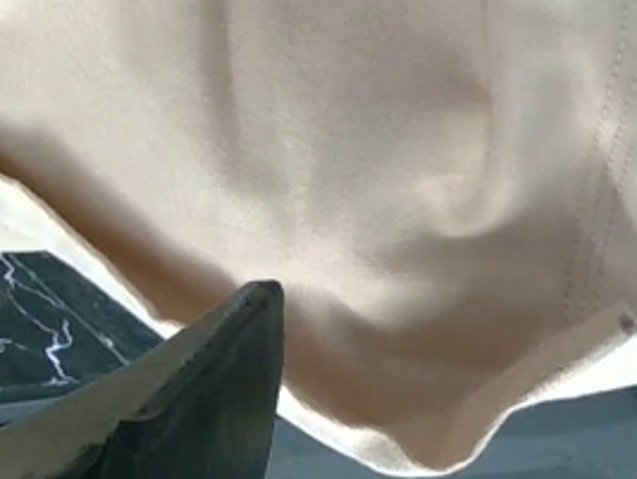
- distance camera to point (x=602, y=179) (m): 0.147
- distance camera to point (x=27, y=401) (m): 0.384
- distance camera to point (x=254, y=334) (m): 0.132
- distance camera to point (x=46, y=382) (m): 0.369
